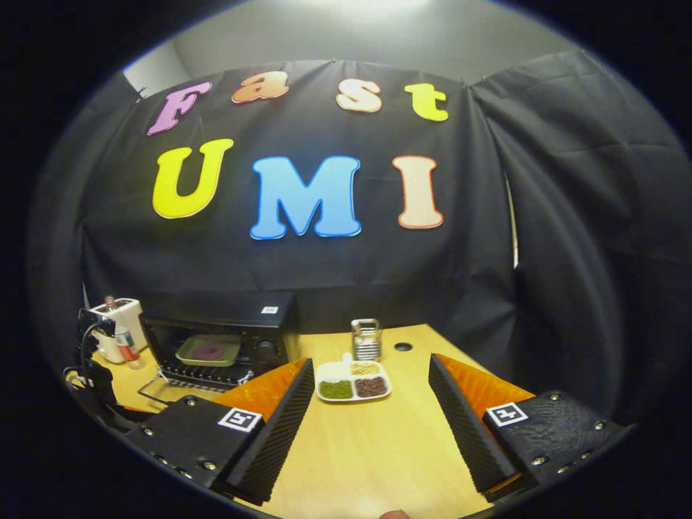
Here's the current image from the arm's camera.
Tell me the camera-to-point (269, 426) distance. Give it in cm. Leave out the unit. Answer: 6.5
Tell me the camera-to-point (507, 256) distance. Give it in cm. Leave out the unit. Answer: 66.7
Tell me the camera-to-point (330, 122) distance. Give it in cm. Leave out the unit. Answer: 63.1
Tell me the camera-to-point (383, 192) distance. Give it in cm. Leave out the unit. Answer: 65.8
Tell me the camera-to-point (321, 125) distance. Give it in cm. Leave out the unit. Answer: 62.8
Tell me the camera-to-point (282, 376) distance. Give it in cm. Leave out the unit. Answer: 11.4
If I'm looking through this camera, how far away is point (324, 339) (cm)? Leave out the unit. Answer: 67.5
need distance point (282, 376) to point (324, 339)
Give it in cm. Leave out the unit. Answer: 59.8
